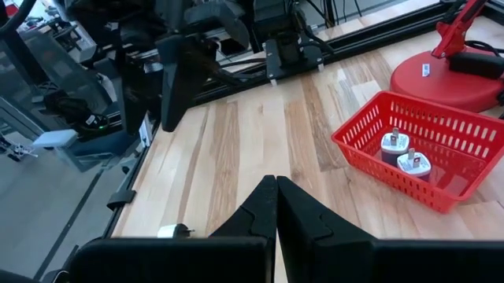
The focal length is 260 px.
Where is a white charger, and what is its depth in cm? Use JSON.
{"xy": [413, 163], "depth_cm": 28.1}
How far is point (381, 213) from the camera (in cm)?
29.8
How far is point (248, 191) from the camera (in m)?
0.39
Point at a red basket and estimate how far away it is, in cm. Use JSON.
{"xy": [455, 136], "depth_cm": 29.9}
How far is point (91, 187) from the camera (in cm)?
208.0
